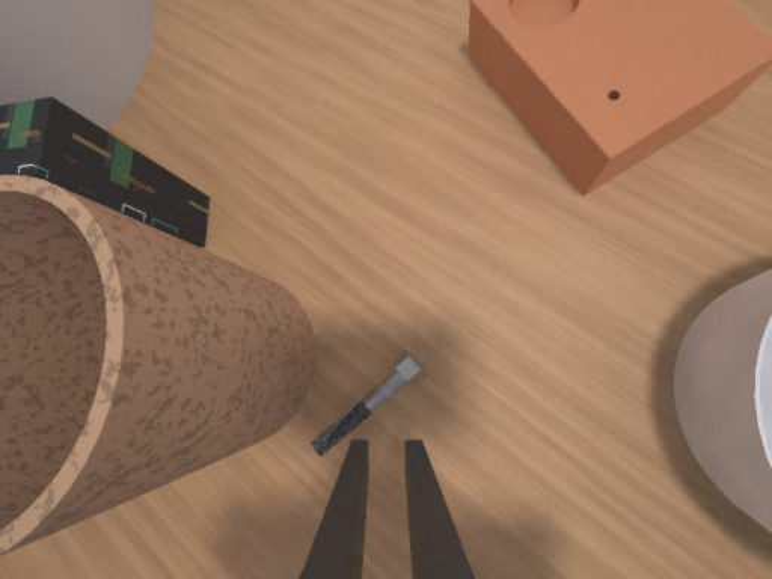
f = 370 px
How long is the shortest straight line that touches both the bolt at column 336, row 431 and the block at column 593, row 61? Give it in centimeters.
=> about 10.0cm
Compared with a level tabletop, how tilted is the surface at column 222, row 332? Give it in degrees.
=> about 89°
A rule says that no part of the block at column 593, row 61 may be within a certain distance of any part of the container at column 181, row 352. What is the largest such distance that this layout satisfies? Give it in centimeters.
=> about 13.1cm
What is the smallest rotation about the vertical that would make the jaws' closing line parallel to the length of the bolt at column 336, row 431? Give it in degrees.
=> about 40°
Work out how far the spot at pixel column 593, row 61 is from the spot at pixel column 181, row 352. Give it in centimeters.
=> about 16.7cm
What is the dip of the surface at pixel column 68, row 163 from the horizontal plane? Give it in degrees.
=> about 90°
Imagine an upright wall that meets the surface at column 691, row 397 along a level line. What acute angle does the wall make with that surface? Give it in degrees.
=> about 7°
